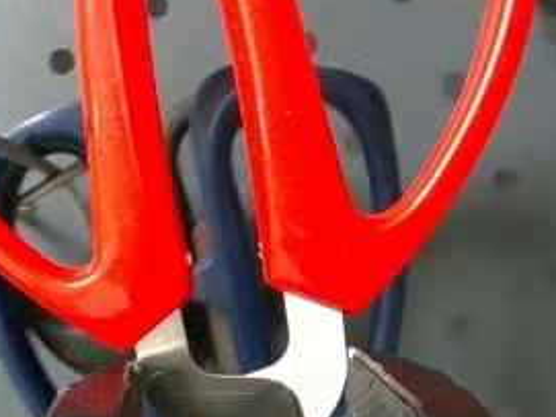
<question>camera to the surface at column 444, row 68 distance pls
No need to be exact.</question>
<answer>roughly 20cm</answer>
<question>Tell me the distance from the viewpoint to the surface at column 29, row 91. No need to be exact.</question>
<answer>roughly 19cm</answer>
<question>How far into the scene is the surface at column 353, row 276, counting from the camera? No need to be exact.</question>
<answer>roughly 10cm</answer>
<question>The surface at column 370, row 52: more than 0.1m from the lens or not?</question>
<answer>yes</answer>
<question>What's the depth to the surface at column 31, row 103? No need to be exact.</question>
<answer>roughly 19cm</answer>
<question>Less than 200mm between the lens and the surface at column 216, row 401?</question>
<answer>yes</answer>
